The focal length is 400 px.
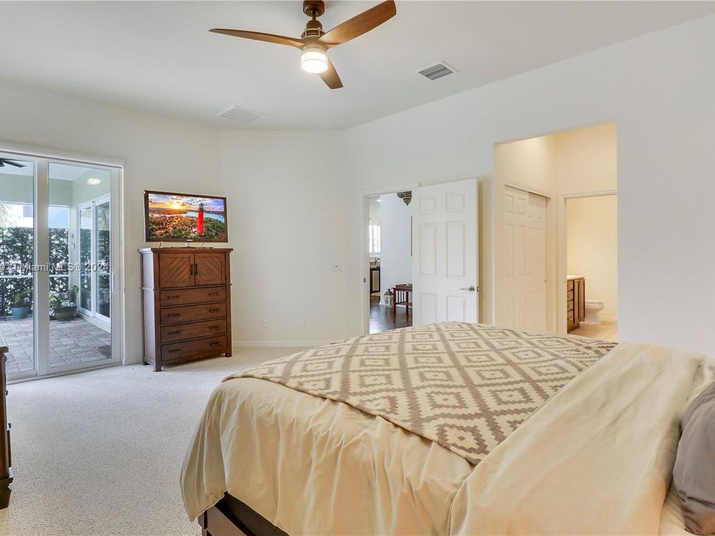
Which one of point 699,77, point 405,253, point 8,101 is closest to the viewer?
point 699,77

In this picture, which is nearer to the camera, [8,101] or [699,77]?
[699,77]

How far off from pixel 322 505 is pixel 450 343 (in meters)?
1.11

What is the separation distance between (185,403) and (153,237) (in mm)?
2135

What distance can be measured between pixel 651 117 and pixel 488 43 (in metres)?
1.37

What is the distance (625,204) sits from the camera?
127 inches

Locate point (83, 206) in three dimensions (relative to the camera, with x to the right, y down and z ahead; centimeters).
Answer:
(-296, -66, 425)

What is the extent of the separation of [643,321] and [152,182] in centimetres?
506

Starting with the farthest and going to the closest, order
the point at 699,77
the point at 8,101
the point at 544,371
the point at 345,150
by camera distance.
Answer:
the point at 345,150 → the point at 8,101 → the point at 699,77 → the point at 544,371

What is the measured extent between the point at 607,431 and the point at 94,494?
2367mm

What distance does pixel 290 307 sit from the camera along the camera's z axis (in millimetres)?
5340

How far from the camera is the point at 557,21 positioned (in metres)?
2.87

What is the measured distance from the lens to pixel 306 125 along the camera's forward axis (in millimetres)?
5079

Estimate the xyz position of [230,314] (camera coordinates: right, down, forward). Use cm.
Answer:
(-154, 56, 481)

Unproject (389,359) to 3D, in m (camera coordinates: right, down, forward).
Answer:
(0.14, 0.39, 1.72)

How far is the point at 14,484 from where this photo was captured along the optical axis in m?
2.13

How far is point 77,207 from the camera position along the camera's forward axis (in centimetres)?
421

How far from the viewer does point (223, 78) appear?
12.0ft

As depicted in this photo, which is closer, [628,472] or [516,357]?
[628,472]

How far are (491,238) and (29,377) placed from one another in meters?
4.76

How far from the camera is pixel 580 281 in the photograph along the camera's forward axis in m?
6.38

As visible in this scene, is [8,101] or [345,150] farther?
[345,150]

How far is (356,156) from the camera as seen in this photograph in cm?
518
